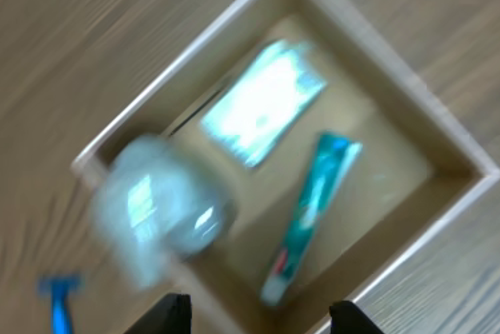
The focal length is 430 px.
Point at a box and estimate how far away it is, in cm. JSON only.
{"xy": [423, 170], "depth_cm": 36.1}
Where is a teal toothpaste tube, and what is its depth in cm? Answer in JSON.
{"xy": [338, 150], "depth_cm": 35.0}
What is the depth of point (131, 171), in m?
0.254
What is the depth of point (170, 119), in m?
0.362
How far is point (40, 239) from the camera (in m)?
0.386
